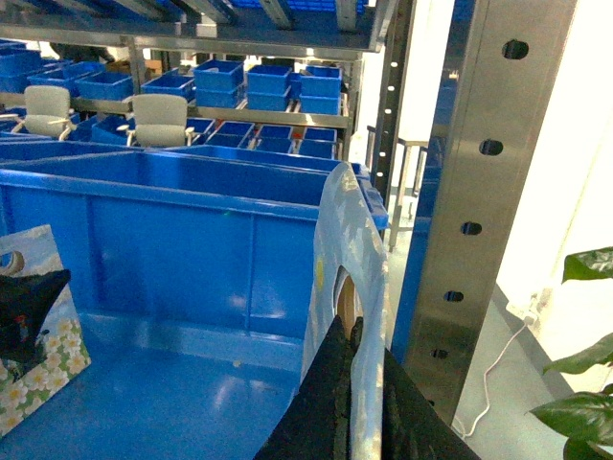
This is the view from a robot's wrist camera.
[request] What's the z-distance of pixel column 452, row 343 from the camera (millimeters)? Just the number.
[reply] 273
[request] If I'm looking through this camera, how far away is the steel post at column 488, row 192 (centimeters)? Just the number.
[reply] 22.3
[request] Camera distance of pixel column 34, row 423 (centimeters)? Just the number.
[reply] 33.2
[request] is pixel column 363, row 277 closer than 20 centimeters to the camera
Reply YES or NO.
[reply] YES
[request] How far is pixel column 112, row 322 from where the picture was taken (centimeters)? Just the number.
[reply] 45.5
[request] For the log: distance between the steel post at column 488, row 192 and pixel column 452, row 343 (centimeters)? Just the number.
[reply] 11.4
